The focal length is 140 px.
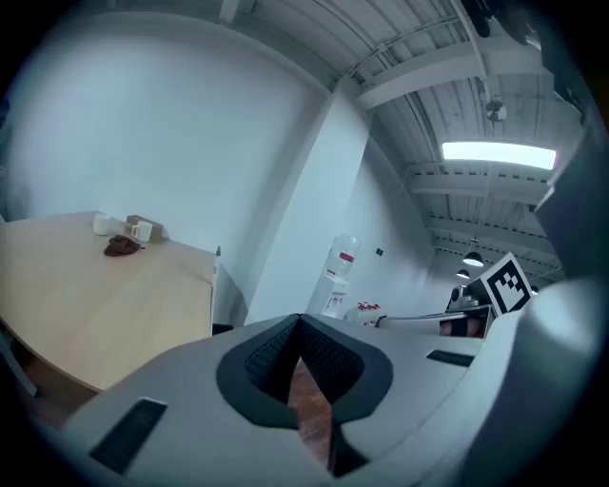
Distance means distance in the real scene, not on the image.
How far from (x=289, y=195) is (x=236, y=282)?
84.6 cm

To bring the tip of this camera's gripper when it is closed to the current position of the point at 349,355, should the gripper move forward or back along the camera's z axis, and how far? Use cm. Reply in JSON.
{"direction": "back", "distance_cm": 5.9}

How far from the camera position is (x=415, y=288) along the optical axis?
4.137 metres

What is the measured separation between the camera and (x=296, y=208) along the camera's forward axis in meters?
1.021

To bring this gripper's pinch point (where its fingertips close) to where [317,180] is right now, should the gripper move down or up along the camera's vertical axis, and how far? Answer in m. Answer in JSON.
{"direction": "up", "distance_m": 0.533}

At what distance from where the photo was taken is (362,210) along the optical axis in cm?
184.1

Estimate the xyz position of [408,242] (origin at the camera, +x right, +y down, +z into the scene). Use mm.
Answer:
(2467, 8, 2925)

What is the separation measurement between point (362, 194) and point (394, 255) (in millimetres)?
1638

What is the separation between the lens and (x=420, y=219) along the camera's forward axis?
10.236 ft

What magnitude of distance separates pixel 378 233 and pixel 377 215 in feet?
0.982

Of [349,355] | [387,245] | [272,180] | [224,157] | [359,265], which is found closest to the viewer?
[349,355]

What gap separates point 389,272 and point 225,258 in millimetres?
2939

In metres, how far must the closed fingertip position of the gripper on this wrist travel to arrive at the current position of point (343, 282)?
1.399

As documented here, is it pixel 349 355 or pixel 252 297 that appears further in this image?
pixel 252 297

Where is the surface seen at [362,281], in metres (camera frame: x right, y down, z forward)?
(0.944, 0.636, 2.173)

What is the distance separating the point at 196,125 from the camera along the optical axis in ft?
2.360

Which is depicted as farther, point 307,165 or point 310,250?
point 310,250

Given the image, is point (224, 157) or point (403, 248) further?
point (403, 248)

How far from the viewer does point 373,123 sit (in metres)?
1.526

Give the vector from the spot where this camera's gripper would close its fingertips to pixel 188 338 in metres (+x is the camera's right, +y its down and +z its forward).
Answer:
(-0.302, 0.195, 0.158)

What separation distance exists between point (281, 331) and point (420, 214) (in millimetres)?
4303

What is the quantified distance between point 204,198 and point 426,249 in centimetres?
583.3

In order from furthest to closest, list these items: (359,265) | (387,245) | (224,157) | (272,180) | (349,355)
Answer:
(387,245)
(359,265)
(272,180)
(224,157)
(349,355)

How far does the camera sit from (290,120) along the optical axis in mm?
1072

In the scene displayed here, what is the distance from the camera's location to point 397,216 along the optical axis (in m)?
2.399

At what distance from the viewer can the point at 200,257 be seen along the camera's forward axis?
31.30 inches

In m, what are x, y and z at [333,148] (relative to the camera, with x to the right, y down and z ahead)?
(0.256, -0.793, 1.085)
